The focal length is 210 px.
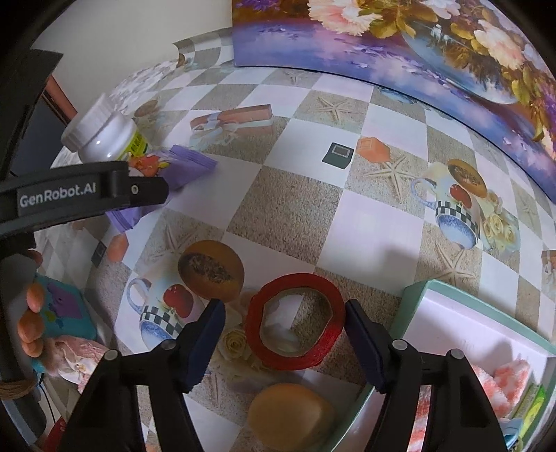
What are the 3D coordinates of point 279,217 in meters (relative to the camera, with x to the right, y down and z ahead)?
(-0.001, -0.019, 0.145)

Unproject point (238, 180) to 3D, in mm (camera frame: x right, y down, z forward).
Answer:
(-33, -50, 159)

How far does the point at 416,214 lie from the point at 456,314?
3.12 inches

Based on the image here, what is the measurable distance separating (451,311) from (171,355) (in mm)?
160

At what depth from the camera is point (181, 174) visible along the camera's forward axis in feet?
0.46

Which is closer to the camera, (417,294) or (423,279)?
(417,294)

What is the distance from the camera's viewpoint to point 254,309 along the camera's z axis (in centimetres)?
10.6

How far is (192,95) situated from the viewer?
0.721 ft

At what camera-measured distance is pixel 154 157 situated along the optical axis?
0.411 feet

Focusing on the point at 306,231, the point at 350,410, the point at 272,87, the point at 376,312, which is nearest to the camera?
the point at 350,410

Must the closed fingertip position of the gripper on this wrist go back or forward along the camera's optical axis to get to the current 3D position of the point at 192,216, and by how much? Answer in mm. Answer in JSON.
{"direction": "forward", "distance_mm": 24}

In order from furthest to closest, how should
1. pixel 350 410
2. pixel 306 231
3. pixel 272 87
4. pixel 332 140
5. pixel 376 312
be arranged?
pixel 272 87
pixel 332 140
pixel 306 231
pixel 376 312
pixel 350 410

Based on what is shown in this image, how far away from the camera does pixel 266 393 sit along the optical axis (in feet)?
0.33

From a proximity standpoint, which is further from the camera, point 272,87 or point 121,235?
point 272,87

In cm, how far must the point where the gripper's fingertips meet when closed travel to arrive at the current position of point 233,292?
3.2

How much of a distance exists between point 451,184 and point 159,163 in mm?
235

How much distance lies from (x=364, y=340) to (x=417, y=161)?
0.16 metres

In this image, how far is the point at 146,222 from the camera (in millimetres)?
158

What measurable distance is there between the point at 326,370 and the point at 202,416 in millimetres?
93

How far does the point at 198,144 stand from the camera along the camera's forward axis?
0.590 feet

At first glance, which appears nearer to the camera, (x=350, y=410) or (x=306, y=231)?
(x=350, y=410)

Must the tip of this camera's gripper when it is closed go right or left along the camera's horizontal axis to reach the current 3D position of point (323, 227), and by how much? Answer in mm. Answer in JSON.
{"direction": "right", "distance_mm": 26}

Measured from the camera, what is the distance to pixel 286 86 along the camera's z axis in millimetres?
198

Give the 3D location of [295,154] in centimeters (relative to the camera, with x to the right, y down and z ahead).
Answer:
(1.1, -7.2, 16.1)

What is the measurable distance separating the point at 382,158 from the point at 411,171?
27 mm

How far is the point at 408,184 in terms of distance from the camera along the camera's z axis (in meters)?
0.14

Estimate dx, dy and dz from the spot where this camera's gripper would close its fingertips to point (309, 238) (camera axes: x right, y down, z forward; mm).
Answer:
(17, -41, 8)
